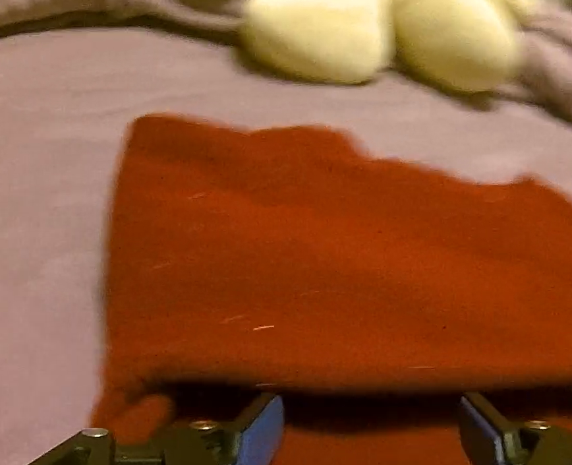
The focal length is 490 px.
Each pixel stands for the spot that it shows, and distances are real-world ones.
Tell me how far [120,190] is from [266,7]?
30.8 centimetres

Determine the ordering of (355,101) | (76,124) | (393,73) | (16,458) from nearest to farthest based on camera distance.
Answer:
(16,458), (76,124), (355,101), (393,73)

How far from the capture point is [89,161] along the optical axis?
323 mm

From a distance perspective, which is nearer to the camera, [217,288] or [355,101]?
[217,288]

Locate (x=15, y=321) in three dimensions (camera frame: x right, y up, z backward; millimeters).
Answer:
(-136, -40, -218)

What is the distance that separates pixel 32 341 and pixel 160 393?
0.089m

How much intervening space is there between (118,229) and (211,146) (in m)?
0.079

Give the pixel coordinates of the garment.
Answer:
[367, 270]

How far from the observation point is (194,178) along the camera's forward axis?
27.4 cm

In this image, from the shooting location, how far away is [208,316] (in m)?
0.200

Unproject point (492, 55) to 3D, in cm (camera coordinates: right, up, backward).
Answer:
(23.2, 21.4, -51.9)

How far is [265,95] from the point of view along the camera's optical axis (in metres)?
0.454

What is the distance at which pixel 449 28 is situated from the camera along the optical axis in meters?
0.518

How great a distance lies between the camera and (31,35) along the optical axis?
46.0 cm

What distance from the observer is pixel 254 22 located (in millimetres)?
480

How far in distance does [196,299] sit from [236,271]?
0.073 ft

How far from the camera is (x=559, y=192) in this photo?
14.97 inches

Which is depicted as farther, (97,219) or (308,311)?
(97,219)
